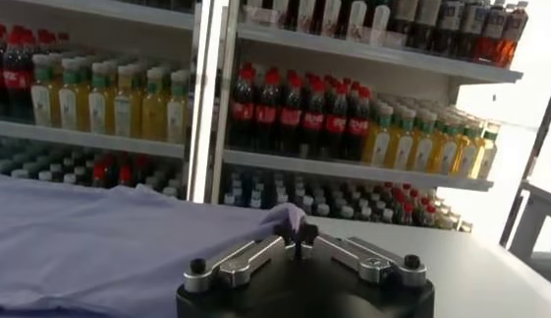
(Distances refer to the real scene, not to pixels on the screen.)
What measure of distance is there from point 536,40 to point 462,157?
0.96 meters

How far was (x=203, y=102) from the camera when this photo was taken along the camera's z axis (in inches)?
32.16

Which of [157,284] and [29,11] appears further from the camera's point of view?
[29,11]

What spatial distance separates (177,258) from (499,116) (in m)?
1.79

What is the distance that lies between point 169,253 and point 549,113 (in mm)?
1072

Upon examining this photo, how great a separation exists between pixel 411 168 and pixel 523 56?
3.379ft

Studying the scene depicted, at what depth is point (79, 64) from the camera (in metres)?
0.92

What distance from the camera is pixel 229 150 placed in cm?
94.9

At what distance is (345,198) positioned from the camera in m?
1.15

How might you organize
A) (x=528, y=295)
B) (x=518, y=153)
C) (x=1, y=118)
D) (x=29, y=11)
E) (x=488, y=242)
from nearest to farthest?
(x=528, y=295), (x=488, y=242), (x=1, y=118), (x=29, y=11), (x=518, y=153)

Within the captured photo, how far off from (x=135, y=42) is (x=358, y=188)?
0.99 meters

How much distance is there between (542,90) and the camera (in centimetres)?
155.3

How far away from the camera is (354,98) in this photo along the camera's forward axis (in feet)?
3.16

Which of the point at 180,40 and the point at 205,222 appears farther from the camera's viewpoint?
the point at 180,40

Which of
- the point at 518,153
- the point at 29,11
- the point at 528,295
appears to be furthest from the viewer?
the point at 518,153

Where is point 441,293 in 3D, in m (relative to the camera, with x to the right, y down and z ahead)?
(0.174, 0.140, 0.329)

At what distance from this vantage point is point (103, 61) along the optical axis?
0.95 metres

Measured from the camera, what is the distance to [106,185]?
0.99 meters

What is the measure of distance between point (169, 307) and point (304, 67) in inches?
43.42

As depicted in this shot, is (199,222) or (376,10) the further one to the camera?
(376,10)

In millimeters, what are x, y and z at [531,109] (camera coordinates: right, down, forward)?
(1315, -252, 1589)

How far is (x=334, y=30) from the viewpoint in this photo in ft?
3.05

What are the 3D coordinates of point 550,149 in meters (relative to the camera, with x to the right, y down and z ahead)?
(1.546, -0.055, 1.739)
